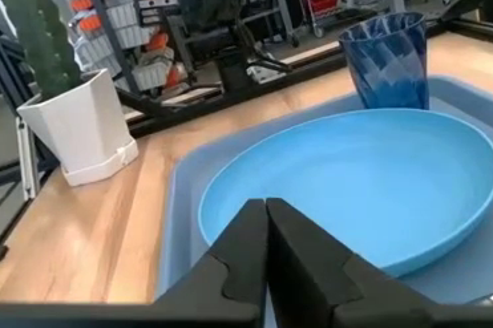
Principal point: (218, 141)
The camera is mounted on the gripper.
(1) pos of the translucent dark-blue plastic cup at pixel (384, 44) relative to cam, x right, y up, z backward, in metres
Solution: (0.161, 0.096, -0.421)
